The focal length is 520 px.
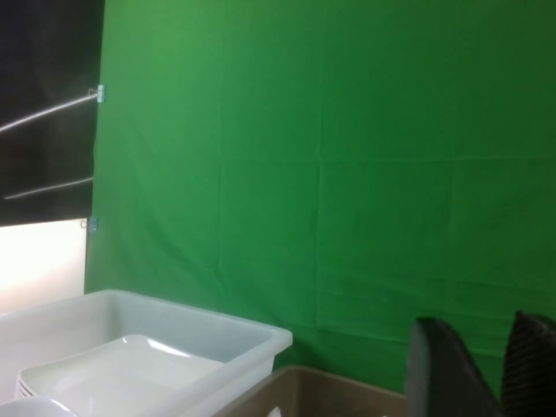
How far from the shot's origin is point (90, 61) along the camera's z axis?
1.077 m

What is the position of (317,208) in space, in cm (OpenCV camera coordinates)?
(5.8, 0.0, 78.2)

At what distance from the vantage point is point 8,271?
1.274m

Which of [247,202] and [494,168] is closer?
[494,168]

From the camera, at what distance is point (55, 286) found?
4.032 ft

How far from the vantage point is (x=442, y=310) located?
0.697 m

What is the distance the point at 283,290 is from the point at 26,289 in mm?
750

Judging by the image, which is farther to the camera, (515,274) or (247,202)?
(247,202)

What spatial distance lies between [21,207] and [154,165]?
403 mm

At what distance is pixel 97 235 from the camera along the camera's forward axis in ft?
3.372

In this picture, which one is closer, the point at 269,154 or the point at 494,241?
the point at 494,241

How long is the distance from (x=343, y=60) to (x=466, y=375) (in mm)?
705

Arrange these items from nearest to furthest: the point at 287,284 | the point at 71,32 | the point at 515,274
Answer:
the point at 515,274 → the point at 287,284 → the point at 71,32

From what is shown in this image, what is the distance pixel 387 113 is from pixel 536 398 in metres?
0.657

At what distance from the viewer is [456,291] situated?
686 millimetres

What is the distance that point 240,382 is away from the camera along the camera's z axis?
2.301ft

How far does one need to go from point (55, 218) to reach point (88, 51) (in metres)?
0.357

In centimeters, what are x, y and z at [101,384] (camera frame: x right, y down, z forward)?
(-27.0, 26.9, 80.9)

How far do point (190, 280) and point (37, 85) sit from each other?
563 millimetres

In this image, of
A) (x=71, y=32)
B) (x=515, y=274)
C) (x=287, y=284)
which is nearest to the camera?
(x=515, y=274)

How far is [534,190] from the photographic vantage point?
63.1 cm

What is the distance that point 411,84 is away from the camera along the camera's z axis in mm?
701

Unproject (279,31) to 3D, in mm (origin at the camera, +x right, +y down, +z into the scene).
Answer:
(2, -268, 803)
